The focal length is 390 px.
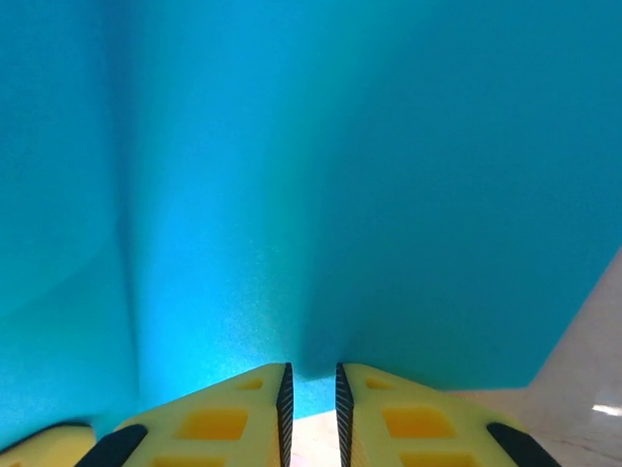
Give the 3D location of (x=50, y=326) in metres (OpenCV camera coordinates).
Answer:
(-0.062, 0.022, 0.092)

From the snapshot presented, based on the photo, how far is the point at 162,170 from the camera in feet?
0.29

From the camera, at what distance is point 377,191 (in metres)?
0.07

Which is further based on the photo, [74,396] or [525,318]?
[74,396]

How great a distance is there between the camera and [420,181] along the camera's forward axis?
6.4cm

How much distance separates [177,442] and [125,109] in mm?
66

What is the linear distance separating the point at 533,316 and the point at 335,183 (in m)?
0.04

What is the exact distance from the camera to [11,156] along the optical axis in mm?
76

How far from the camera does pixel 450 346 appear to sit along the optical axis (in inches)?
2.90

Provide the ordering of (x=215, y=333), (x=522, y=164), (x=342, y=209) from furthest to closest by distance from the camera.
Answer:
1. (x=215, y=333)
2. (x=342, y=209)
3. (x=522, y=164)

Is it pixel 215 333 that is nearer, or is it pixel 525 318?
pixel 525 318

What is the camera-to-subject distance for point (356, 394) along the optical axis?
7.3 centimetres

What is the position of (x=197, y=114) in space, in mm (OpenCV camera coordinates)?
(-23, -25, 80)

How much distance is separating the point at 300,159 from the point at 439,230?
0.094 ft

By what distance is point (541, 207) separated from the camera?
55 mm

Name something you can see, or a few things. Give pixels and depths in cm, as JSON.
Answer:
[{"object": "paper", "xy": [342, 174], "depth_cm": 7.1}]

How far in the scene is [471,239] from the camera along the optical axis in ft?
0.21

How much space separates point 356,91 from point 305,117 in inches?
0.45
